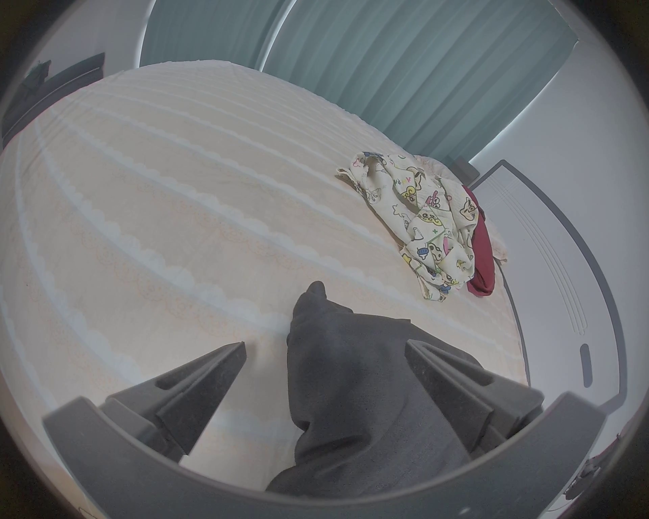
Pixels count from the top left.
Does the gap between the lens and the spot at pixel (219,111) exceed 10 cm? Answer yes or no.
yes

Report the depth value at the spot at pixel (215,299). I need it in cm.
11.9

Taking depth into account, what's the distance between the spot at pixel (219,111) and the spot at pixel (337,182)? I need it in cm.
28.8

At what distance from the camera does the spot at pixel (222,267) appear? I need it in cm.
13.3

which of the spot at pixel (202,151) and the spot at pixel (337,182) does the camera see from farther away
spot at pixel (337,182)

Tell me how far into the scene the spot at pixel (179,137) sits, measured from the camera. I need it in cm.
17.7

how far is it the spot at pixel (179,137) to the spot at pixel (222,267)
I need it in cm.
22.9

